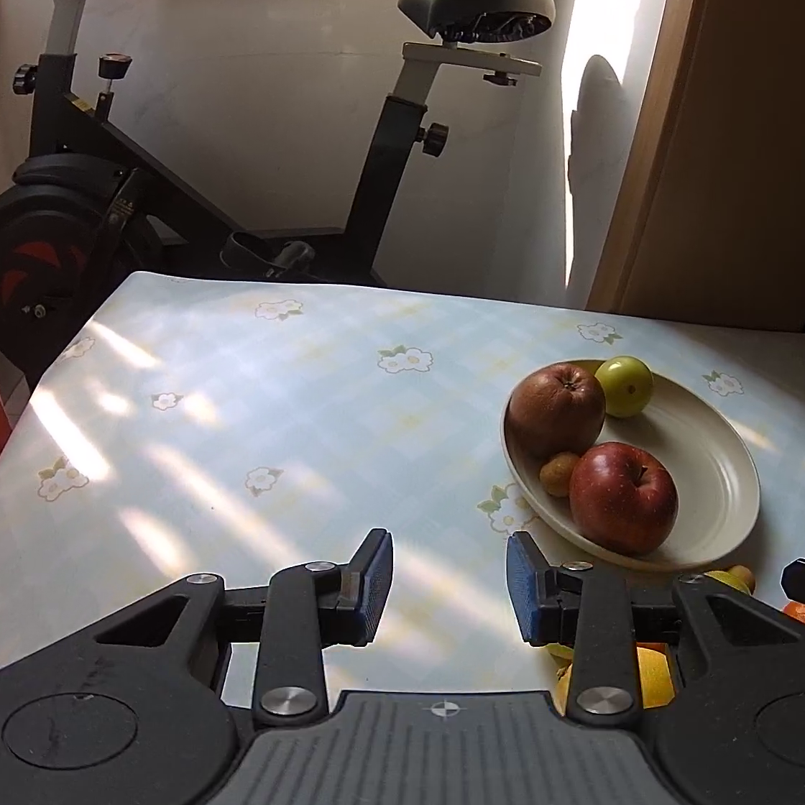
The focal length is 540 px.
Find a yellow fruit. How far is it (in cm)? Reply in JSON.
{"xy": [626, 378], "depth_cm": 38.4}
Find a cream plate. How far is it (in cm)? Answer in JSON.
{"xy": [709, 466], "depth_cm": 37.8}
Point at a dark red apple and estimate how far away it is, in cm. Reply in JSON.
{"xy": [622, 494], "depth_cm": 27.7}
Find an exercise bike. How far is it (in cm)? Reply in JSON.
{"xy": [67, 232], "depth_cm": 69.7}
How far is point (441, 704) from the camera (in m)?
0.061
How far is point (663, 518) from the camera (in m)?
0.278
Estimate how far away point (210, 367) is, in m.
0.402
